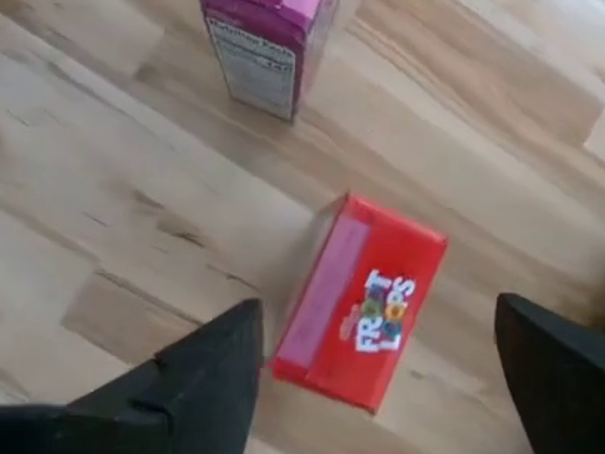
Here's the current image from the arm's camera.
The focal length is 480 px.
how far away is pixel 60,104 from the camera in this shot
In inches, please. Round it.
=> approx. 11 in
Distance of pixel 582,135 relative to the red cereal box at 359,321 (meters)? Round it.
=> approx. 0.23 m
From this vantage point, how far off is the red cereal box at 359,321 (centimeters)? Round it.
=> approx. 18 cm
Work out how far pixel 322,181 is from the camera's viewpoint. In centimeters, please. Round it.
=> approx. 30 cm
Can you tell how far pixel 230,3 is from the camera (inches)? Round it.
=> approx. 7 in
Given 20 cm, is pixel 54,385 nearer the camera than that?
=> no
